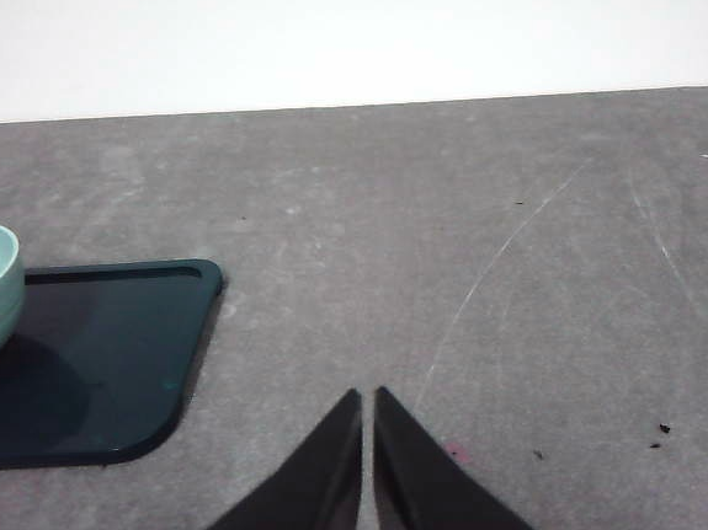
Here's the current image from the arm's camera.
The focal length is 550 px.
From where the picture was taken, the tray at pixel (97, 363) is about 12 inches away.
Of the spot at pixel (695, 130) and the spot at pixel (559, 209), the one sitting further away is the spot at pixel (695, 130).
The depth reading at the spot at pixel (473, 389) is 11 inches.
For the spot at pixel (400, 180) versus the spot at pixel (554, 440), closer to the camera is the spot at pixel (554, 440).
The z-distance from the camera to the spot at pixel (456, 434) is 10 inches.
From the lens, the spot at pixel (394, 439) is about 4 inches away.
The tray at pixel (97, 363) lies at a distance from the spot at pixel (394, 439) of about 10 inches.
